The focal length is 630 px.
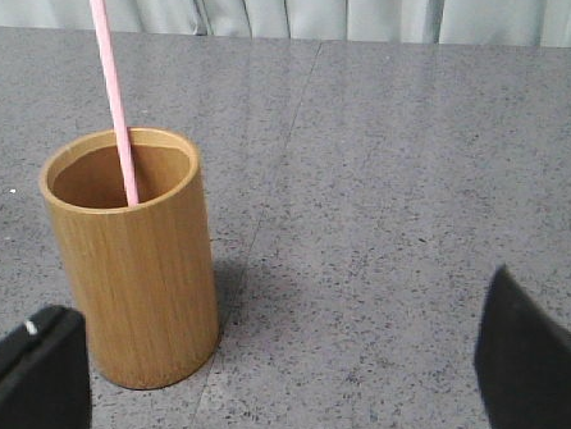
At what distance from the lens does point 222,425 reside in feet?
1.163

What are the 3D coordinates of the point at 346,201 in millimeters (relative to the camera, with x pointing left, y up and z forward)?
(-49, 10, 510)

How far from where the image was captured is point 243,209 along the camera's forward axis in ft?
1.660

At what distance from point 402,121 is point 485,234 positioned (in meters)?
0.173

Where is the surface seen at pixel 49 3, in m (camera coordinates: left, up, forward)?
(0.310, 0.277, 0.807)

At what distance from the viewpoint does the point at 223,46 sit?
29.93 inches

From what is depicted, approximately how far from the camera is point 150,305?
335 millimetres

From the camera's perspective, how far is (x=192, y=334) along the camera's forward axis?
36.4cm

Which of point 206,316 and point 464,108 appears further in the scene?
point 464,108

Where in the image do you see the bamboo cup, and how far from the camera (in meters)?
[136, 258], 0.313 meters

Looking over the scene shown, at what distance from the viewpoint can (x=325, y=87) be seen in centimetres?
66.7

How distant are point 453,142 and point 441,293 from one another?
193 mm

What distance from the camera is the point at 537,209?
49.5cm

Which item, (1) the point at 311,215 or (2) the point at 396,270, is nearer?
(2) the point at 396,270

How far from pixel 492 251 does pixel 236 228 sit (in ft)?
0.617

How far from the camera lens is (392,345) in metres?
0.396

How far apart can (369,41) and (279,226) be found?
36.4 cm
